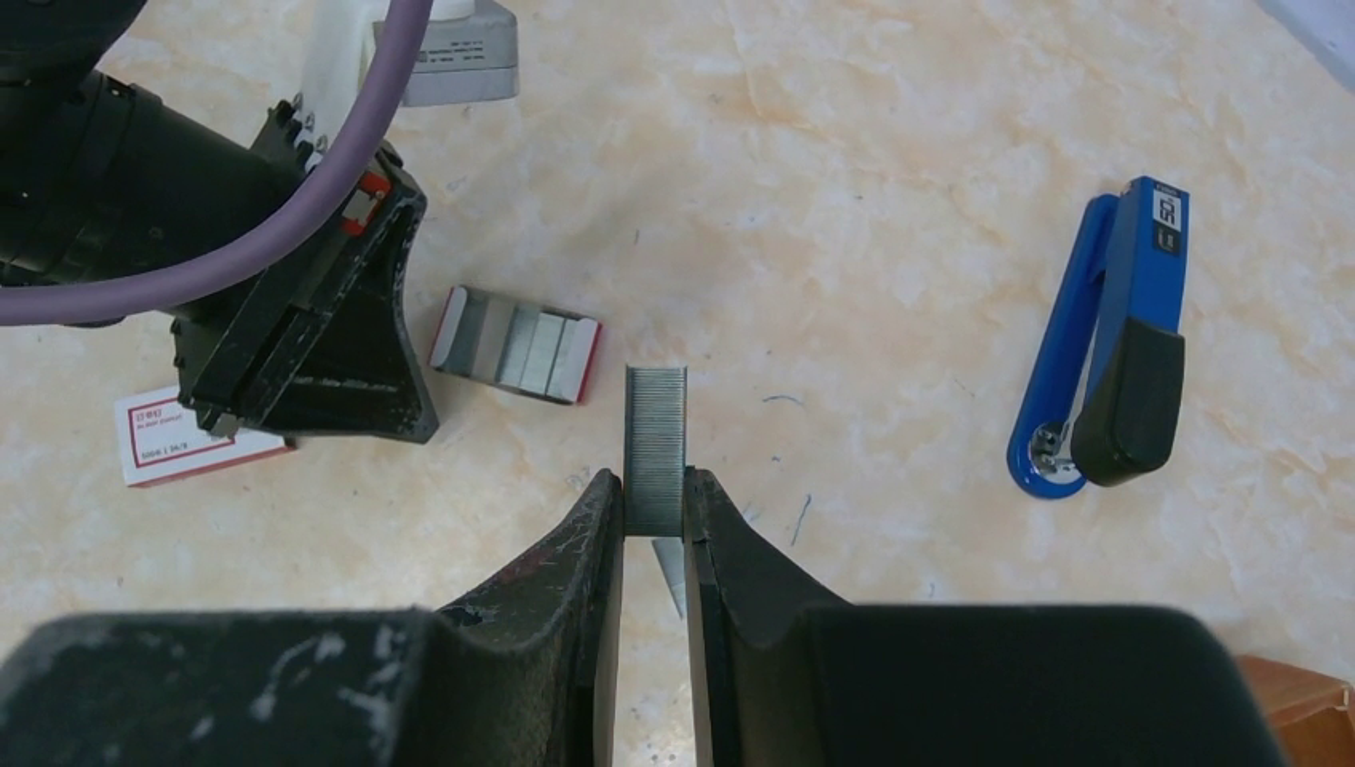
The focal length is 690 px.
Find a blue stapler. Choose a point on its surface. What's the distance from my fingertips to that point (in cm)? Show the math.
Where the fingertips would meet: at (659, 483), depth ≈ 14.9 cm
Blue stapler: at (1108, 446), depth ≈ 26.0 cm
Forward = object depth - fingertip depth = 26.0 - 14.9 = 11.1 cm
Right of the fingertips ≈ 16.7 cm
Down from the fingertips ≈ 0.2 cm
Total distance = √(forward² + right² + down²) = √(11.1² + 16.7² + 0.2²) = 20.1 cm
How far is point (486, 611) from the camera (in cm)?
7.4
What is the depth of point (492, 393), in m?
0.32
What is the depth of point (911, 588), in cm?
30.9
